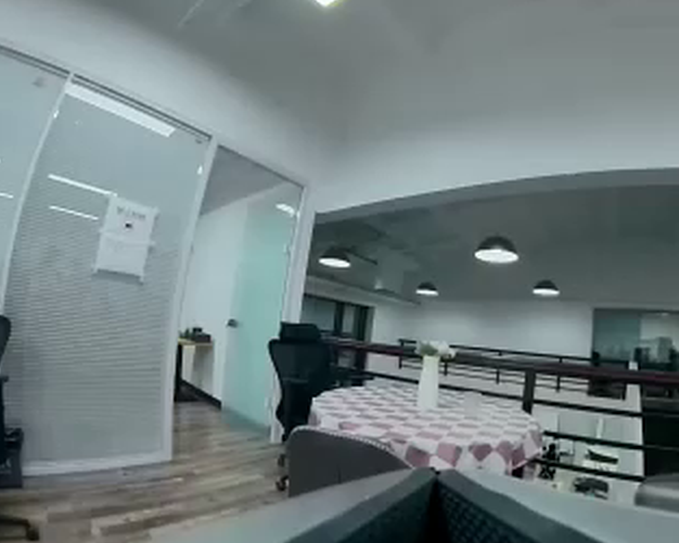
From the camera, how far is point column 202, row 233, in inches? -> About 184.6 in.
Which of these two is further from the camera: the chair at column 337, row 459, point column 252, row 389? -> Point column 252, row 389 sits farther back.
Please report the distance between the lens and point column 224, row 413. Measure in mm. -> Estimated at 3381 mm.
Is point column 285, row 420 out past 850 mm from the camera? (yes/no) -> yes
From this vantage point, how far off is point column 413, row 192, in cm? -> Maybe 247.6 cm.
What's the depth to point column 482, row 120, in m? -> About 2.190 m from the camera.
